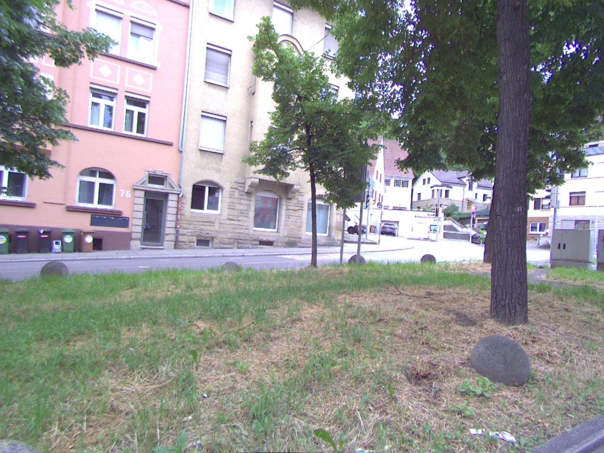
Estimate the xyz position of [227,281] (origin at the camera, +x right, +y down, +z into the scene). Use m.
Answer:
(-1.40, 0.98, 6.82)

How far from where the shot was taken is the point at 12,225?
45.3ft

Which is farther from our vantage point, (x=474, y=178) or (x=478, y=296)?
(x=474, y=178)

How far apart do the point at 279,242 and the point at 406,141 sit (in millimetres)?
13759

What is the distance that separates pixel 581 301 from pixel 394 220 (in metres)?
43.9

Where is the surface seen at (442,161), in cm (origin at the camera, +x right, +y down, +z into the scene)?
(252, -113, 685)

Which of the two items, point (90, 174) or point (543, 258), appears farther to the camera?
point (543, 258)

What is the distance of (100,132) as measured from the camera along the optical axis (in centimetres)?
1552

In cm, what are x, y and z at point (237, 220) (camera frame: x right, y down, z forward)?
(-335, -30, 1903)

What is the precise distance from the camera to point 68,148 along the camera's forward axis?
14.8 m

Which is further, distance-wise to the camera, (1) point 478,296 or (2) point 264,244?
(2) point 264,244

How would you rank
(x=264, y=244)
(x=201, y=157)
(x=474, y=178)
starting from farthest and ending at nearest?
1. (x=264, y=244)
2. (x=201, y=157)
3. (x=474, y=178)

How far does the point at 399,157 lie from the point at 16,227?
46.5 ft

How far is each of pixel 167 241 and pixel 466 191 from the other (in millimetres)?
67823

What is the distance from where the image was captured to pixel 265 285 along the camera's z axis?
20.6ft

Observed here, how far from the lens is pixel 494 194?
514 cm

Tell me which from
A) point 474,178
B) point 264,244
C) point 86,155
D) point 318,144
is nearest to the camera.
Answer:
point 318,144

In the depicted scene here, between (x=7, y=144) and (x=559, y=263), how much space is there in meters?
15.1

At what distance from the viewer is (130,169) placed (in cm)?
1619

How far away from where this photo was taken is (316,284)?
21.4ft

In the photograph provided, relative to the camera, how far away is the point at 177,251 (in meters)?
15.2

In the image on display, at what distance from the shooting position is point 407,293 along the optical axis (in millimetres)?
6135

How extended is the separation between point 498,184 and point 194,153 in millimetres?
15156
